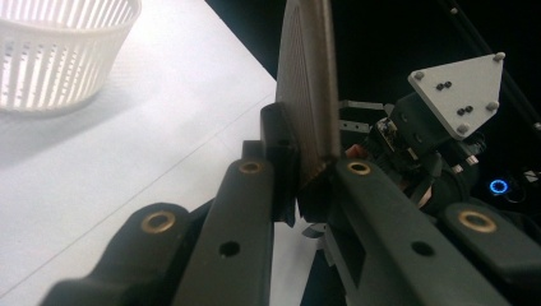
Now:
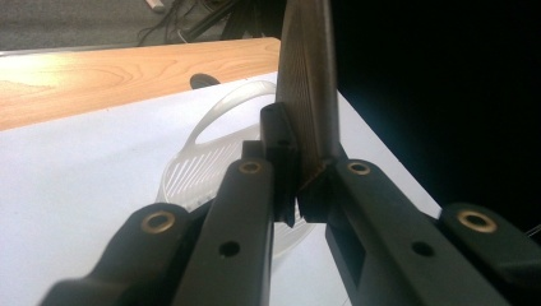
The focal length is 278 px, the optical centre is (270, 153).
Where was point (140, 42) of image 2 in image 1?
out of view
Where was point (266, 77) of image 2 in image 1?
out of view
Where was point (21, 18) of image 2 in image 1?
out of view
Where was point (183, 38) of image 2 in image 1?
out of view
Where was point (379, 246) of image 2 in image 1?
on the gripper
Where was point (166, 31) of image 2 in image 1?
out of view
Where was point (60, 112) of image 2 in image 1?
out of view
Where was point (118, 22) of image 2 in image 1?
out of view
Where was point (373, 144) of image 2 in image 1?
[236, 48]
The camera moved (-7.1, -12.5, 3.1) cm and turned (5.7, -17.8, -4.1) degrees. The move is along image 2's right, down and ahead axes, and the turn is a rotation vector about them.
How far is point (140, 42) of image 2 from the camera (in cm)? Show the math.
Same point in image 1: out of view, so can't triangulate
Depth by eye ≈ 127.4 cm
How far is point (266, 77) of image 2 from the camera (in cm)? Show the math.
Same point in image 1: out of view, so can't triangulate
Depth by eye ≈ 44.7 cm
